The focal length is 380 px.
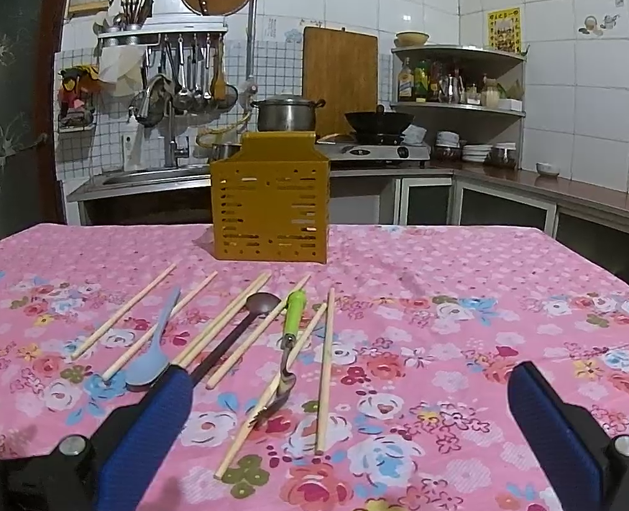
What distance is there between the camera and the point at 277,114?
1437 millimetres

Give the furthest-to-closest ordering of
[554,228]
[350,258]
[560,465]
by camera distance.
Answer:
[554,228], [350,258], [560,465]

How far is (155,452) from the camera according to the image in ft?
0.271

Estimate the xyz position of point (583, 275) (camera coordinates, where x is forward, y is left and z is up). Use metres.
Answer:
(0.426, -0.363, -0.028)

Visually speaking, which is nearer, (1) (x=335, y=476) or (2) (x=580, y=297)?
(1) (x=335, y=476)

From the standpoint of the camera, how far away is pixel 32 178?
1.404 metres

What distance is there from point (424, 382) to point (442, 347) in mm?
51

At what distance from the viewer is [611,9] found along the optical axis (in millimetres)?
1083

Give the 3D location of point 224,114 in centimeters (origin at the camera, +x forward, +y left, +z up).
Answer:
(166.6, 42.9, 64.9)

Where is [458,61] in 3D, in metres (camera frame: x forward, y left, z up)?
(1.806, -0.771, 1.073)

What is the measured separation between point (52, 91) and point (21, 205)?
1.791 ft

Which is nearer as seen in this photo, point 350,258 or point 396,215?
point 350,258

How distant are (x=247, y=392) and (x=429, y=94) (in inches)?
78.14

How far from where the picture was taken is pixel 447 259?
50.0cm

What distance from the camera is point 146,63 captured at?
1.408 meters

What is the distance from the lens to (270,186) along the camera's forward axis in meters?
0.471

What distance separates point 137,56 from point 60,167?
606mm

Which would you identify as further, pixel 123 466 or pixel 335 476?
pixel 335 476

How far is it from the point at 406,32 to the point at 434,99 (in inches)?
16.77

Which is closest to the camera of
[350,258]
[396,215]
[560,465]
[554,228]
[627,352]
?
[560,465]

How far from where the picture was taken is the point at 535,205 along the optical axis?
3.957ft

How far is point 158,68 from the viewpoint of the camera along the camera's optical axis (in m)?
1.454

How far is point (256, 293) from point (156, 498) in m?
0.259
